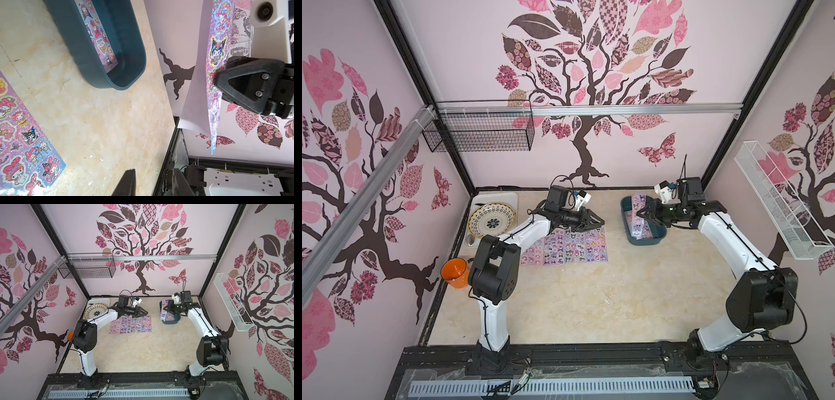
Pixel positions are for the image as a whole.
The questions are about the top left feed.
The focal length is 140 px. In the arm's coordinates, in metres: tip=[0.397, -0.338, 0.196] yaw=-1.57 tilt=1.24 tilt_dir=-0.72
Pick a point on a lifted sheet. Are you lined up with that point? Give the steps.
Lifted sheet: at (218, 41)
Where the gripper would land if lowered vertically: (24, 164)
Error right in the image: about 0.050 m
Error up in the image: about 0.118 m
Image right, in the arm's axes = (cos(yaw), sin(yaw)) = (cos(-1.57), sin(-1.57)) = (0.001, -1.000)
Image up, in the arm's axes = (-sin(yaw), cos(yaw)) = (1.000, 0.001)
Move = error right * image right + error up * image up = 0.050 * (0.001, -1.000) + 0.118 * (1.000, 0.001) = (0.118, -0.050) m
Target = tip + move = (0.397, -0.338) + (0.118, -0.050) = (0.515, -0.388) m
Length of the move = sqrt(0.118^2 + (-0.050)^2) = 0.128 m
Lined up (within 0.02 m)? 0.128 >= 0.02, so no
